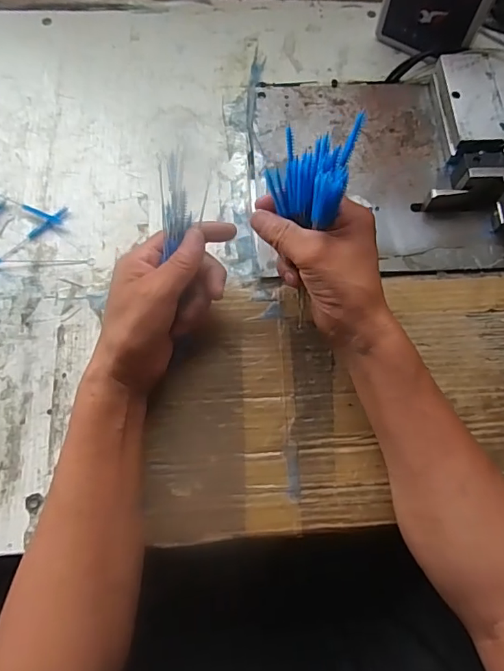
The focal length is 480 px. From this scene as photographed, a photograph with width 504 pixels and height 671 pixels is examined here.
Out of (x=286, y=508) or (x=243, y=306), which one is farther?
(x=243, y=306)

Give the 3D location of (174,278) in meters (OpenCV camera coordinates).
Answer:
(-0.058, -0.045, 0.362)

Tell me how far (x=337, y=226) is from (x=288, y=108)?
22.6 cm

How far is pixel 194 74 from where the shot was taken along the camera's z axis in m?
0.522

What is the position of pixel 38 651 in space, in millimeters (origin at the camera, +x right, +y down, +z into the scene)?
(-129, 190, 328)

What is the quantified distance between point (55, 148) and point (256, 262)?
0.255m

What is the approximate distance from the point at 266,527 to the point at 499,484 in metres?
0.178

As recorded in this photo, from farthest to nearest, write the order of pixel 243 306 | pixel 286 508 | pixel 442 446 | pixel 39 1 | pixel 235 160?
pixel 39 1, pixel 235 160, pixel 243 306, pixel 286 508, pixel 442 446

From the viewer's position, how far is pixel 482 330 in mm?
437

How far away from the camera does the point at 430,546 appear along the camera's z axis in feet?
1.165

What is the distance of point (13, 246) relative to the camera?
18.61 inches

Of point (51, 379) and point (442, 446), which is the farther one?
point (51, 379)

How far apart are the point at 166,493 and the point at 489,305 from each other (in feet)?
1.090

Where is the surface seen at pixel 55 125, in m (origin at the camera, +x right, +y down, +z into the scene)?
(-0.214, -0.231, 0.508)

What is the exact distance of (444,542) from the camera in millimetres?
347

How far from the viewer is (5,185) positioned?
1.596 ft

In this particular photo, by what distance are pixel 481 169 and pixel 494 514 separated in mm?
294

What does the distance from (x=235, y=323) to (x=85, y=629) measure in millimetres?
240

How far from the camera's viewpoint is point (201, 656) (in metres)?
0.505

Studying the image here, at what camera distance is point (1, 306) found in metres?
0.455

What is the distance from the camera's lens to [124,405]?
1.230 feet

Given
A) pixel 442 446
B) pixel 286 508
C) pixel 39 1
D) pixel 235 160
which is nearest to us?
pixel 442 446

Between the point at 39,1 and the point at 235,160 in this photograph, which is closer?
the point at 235,160
